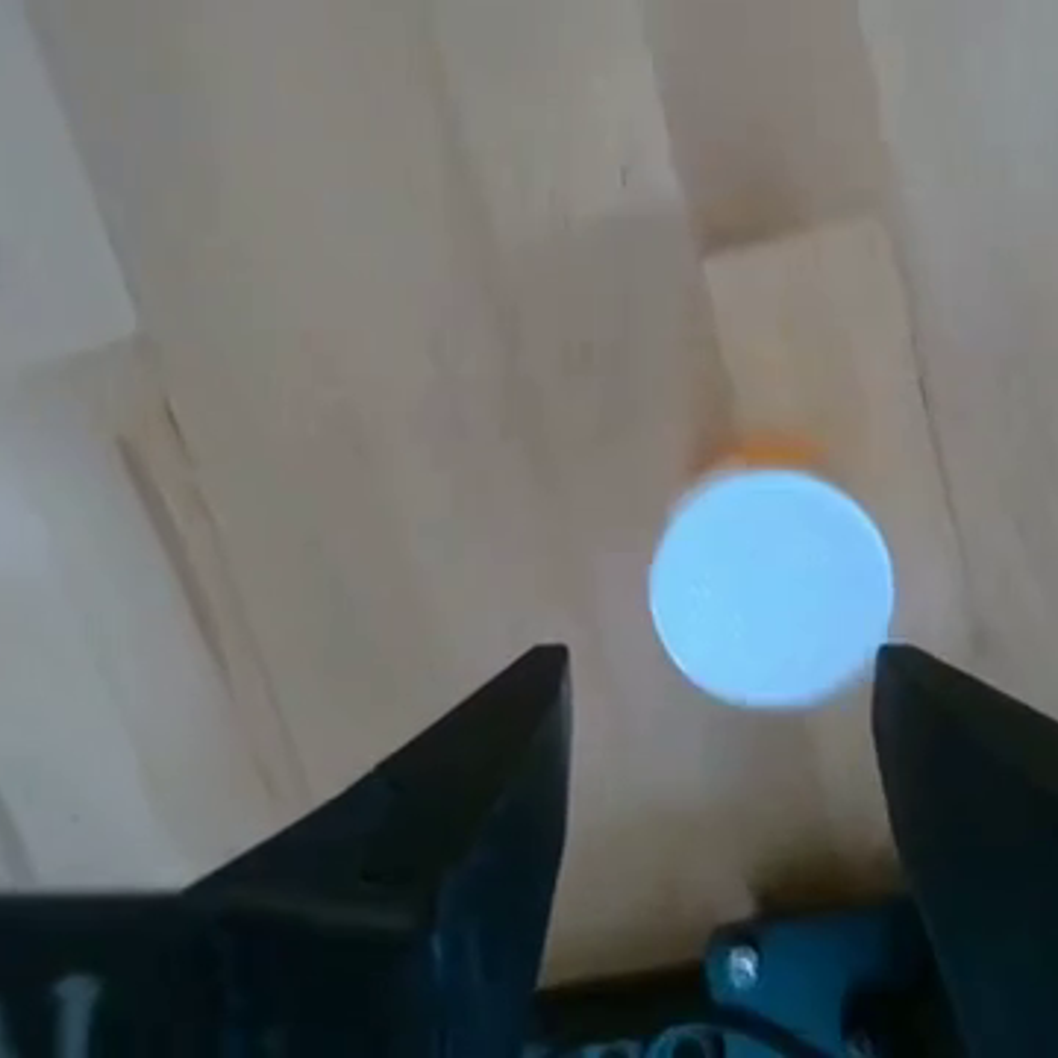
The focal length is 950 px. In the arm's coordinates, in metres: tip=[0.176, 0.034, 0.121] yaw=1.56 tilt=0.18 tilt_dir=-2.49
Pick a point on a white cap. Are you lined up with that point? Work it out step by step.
White cap: pixel (774, 589)
Going straight down, the gripper lands at: (750, 543)
Gap right in the image ≈ 0.005 m
Gap up in the image ≈ -0.009 m
Image right, in the arm's axes = (cos(yaw), sin(yaw)) = (cos(1.56), sin(1.56)) = (0.011, 1.000)
Image up, in the arm's axes = (-sin(yaw), cos(yaw)) = (-1.000, 0.011)
Move = gap right × image right + gap up × image up = 0.005 × (0.011, 1.000) + (-0.009) × (-1.000, 0.011) = (0.009, 0.005) m
Goal = tip + move = (0.176, 0.034) + (0.009, 0.005) = (0.185, 0.039) m
Distance to move = √(0.009² + 0.005²) = 0.010 m
Lined up (within 0.02 m)? 0.010 < 0.02, so yes
